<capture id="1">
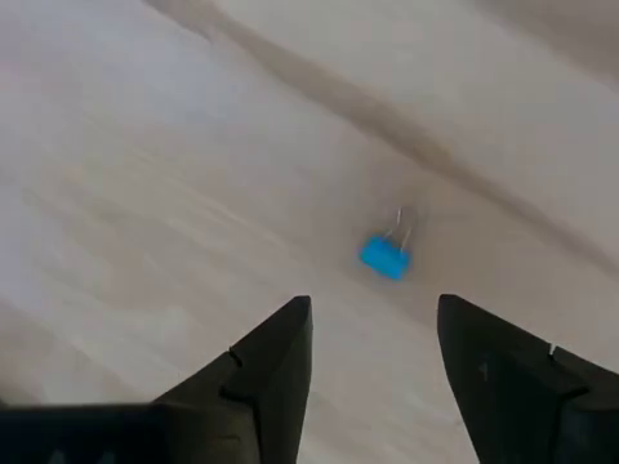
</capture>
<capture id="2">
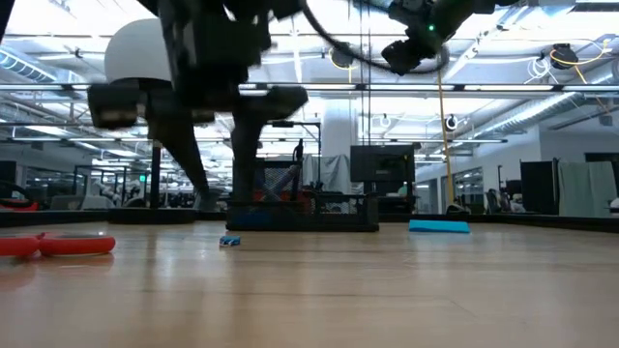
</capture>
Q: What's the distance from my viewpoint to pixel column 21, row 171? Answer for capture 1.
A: 7in.
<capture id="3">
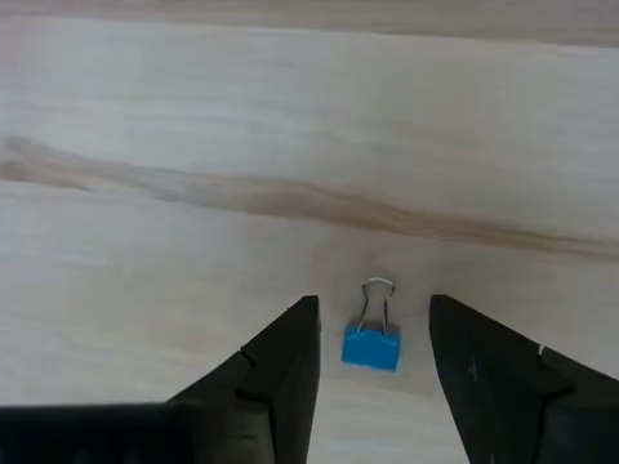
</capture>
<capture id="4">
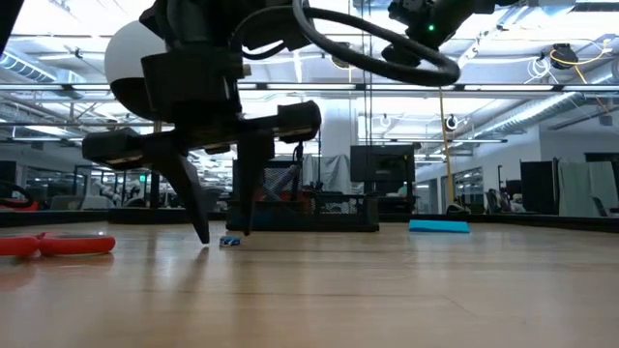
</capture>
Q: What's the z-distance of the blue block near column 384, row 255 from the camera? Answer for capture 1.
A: 5in.
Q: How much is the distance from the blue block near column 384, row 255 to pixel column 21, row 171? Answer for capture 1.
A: 6in.
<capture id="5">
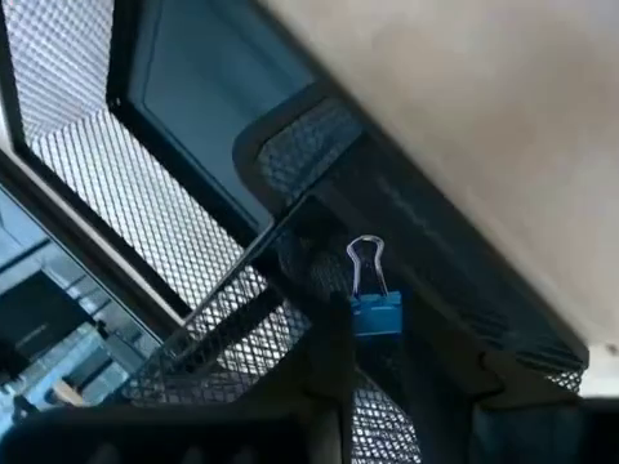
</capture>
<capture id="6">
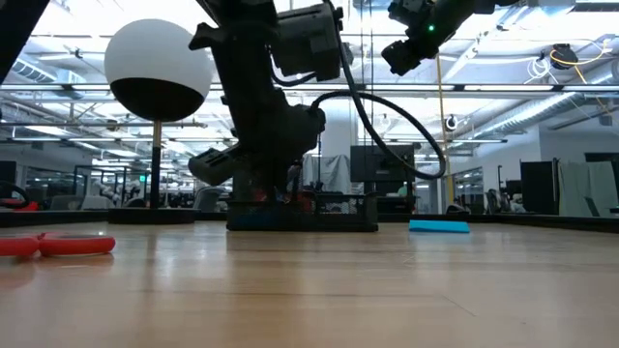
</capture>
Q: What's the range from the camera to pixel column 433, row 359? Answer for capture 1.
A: 6in.
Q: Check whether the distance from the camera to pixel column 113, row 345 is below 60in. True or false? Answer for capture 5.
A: False.
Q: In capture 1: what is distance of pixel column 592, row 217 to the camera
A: 5in.
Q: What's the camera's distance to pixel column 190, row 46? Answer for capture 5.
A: 6in.
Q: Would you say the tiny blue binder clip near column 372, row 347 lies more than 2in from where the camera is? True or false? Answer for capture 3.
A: True.
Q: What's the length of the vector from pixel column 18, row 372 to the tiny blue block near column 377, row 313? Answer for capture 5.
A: 103in.
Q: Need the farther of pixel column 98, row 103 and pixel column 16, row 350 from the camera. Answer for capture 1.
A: Pixel column 16, row 350.
